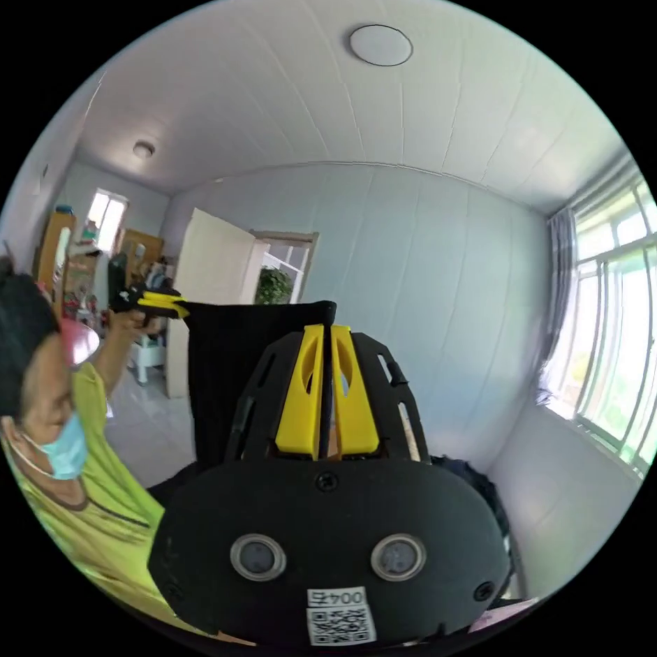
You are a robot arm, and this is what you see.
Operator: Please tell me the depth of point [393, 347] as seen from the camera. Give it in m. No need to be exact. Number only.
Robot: 2.4
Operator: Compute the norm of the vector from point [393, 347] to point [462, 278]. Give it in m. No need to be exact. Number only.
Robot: 1.3
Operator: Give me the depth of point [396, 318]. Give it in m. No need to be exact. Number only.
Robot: 2.4
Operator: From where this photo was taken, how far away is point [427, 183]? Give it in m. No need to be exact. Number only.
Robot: 2.2
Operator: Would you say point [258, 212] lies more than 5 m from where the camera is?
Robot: No.
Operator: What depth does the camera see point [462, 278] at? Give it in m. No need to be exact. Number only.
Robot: 2.1
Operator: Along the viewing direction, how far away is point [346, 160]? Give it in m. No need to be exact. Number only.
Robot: 2.7
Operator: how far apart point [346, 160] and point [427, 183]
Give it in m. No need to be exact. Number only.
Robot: 1.4
